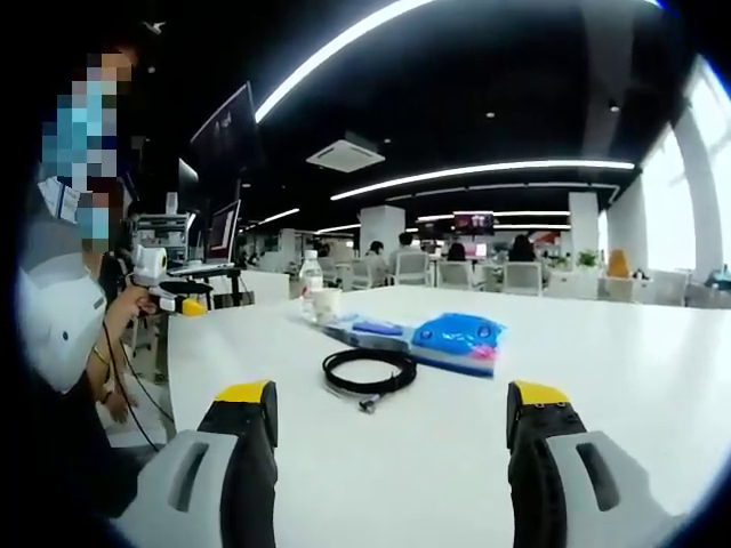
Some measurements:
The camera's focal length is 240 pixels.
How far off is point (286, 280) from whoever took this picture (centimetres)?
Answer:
229.4 centimetres
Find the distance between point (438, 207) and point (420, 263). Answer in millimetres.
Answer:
2714 millimetres
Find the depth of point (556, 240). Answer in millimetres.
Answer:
4284 millimetres
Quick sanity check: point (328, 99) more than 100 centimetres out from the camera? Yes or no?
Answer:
Yes
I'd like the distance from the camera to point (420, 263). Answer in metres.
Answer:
3.257 metres
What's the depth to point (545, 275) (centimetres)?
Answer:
261.1 centimetres
